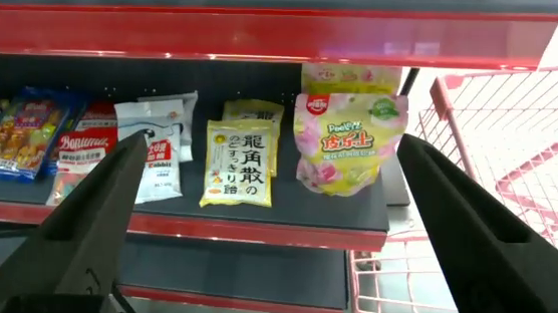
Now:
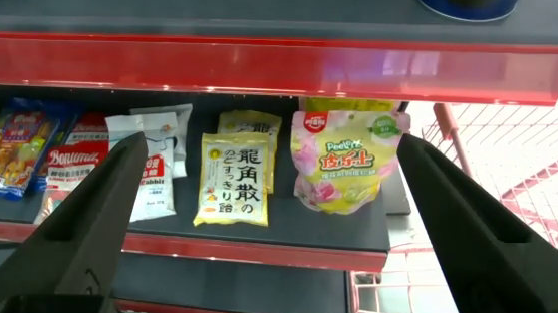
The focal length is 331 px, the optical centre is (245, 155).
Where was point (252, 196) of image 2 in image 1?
[256, 178]
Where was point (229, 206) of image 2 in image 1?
[234, 188]
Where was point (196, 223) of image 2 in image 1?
[202, 204]
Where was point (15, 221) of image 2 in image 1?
[28, 202]
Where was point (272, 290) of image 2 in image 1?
[274, 277]
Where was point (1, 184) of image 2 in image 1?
[14, 167]
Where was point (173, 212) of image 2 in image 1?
[179, 194]
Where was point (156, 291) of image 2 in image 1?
[160, 278]
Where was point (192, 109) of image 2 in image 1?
[197, 98]
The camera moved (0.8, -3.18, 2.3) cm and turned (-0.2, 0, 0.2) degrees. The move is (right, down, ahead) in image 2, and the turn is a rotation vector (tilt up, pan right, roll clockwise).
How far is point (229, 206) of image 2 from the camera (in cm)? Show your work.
In image 1: (234, 188)
Lens distortion: small
Without the rotation = (234, 188) rotated by (0.2, 0, -0.2) degrees = (234, 187)
Shift in y = 187 - 206 = -19 px
Pixels from centre = 187 - 155 = 32 px
Depth = (focal length * move down - pixels from centre * move ahead) / shift = (331 * (-3.18) - 32 * 2.3) / (-19) = (-1052.58 - 73.6) / (-19) = -1126.18 / (-19) = 59.3 cm
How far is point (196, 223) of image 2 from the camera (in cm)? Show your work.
In image 1: (202, 204)
Lens distortion: small
Without the rotation = (202, 204) rotated by (0.2, 0, -0.2) degrees = (202, 203)
Shift in y = 203 - 223 = -20 px
Pixels from centre = 203 - 155 = 48 px
Depth = (focal length * move down - pixels from centre * move ahead) / shift = (331 * (-3.18) - 48 * 2.3) / (-20) = (-1052.58 - 110.4) / (-20) = -1162.98 / (-20) = 58.1 cm
